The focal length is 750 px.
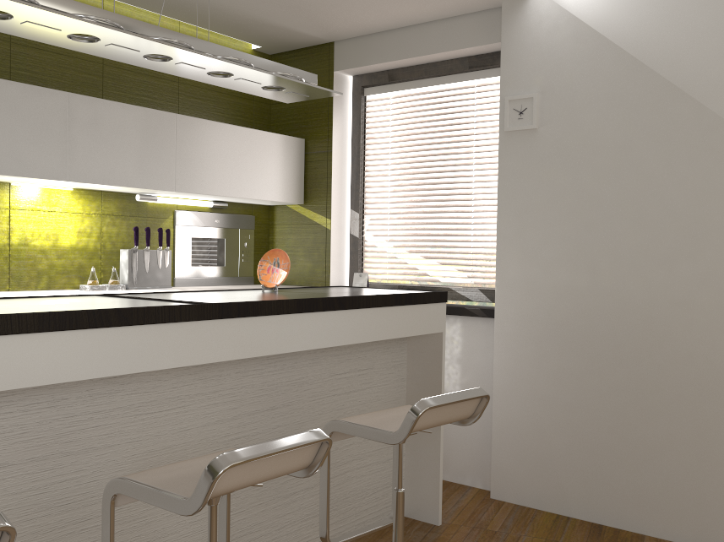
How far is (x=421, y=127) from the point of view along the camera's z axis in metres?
4.66

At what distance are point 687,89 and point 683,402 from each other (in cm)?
143

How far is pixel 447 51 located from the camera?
14.2 feet

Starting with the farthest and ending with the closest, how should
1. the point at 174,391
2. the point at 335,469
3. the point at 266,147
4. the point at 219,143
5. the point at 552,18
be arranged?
1. the point at 266,147
2. the point at 219,143
3. the point at 552,18
4. the point at 335,469
5. the point at 174,391

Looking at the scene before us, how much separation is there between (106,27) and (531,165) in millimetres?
2302

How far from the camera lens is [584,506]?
3721 millimetres

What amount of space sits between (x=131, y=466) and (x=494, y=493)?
222 centimetres

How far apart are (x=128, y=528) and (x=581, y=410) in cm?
226

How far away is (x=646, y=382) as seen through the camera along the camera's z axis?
3.53 meters

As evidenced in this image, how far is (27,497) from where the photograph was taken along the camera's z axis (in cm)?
217

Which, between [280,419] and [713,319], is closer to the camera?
[280,419]

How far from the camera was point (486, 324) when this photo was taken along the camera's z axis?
4.17m

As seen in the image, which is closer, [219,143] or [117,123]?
[117,123]

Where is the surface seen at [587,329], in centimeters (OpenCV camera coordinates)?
(112, 29, 371)

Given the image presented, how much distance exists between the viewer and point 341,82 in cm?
490

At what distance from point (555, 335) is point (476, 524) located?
102 centimetres

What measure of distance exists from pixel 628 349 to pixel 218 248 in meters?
2.58

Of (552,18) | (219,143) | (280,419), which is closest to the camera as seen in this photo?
(280,419)

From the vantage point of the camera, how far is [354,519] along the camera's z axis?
341 cm

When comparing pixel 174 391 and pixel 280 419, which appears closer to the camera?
pixel 174 391

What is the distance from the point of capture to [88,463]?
91.6 inches

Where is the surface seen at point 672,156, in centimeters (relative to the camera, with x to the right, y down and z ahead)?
(143, -53, 346)

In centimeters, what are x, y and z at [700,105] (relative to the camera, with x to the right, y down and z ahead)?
(152, -74, 338)
